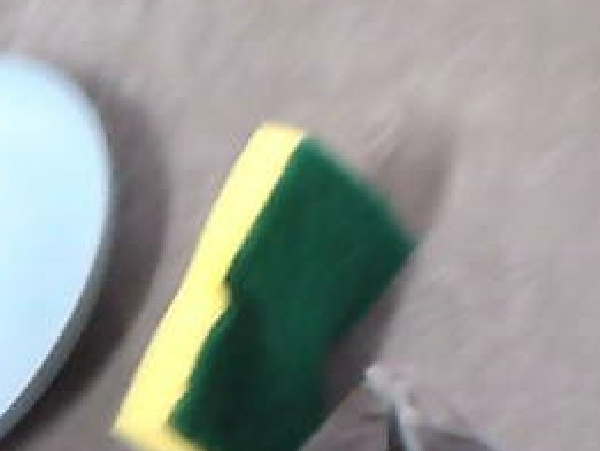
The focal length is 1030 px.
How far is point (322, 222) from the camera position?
318mm

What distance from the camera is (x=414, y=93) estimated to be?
386mm

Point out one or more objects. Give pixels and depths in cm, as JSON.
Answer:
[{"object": "sponge", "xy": [267, 311], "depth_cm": 31.2}]

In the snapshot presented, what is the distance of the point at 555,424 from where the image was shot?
306 millimetres

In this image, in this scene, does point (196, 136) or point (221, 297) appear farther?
point (196, 136)

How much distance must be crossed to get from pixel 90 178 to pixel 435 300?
16.4 centimetres

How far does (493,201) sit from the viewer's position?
350mm

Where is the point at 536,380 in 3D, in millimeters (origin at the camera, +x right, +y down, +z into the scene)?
(73, 48, 315)

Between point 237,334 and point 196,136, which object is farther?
point 196,136

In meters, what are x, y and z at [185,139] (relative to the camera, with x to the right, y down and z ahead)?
(-0.047, -0.035, 0.428)

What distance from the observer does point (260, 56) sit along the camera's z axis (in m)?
0.43

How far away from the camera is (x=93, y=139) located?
42.8 centimetres

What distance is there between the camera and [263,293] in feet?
1.02

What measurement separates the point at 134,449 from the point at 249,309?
92mm

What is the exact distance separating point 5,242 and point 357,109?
0.513ft

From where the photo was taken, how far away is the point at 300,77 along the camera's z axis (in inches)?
16.36

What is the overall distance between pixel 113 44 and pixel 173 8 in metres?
0.03
